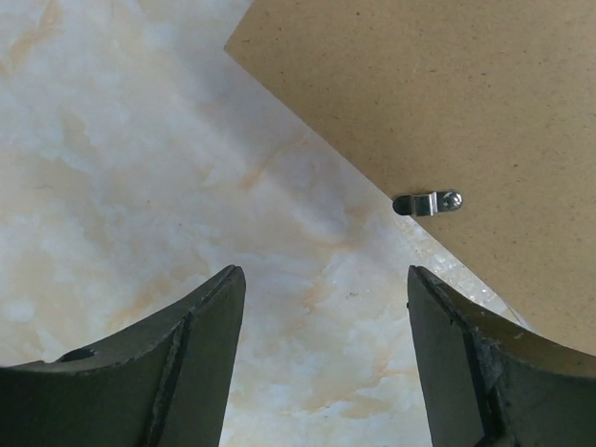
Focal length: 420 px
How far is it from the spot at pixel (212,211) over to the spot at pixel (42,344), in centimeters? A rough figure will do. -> 13cm.
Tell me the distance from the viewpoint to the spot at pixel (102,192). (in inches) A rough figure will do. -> 9in.
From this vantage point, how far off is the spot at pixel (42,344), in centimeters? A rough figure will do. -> 25cm.
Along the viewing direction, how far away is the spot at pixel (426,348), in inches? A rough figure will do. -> 5in.
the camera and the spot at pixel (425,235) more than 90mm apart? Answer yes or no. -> Yes.
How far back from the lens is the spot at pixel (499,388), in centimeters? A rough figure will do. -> 7cm.
